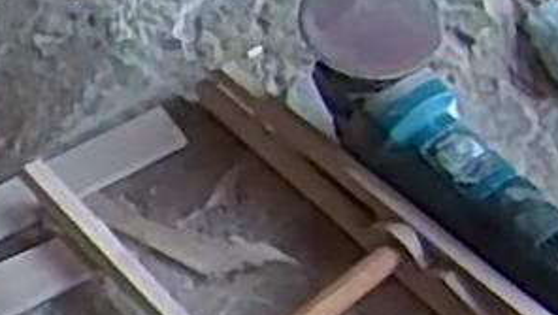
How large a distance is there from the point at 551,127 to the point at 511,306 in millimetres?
187

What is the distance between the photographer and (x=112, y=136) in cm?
87.0

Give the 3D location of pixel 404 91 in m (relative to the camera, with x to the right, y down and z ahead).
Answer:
(0.082, -0.043, 0.815)

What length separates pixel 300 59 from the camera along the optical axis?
91.2cm

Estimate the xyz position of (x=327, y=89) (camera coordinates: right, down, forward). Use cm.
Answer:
(3.2, -4.5, 83.2)

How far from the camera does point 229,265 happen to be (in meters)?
0.805

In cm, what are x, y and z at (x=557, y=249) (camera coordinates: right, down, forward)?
(17.1, 5.7, 75.9)

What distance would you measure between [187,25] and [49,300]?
257 mm

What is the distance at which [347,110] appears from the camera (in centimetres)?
81.8

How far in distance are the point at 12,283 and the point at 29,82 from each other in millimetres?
178

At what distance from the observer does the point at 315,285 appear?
2.700 ft

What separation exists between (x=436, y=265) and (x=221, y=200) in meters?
0.158

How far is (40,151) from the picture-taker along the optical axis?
0.868 m

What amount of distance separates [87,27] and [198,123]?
12.5cm

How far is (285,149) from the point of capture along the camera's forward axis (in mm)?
853

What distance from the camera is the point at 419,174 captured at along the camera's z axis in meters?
0.795

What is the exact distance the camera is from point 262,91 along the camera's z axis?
870 mm

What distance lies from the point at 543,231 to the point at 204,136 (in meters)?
0.250
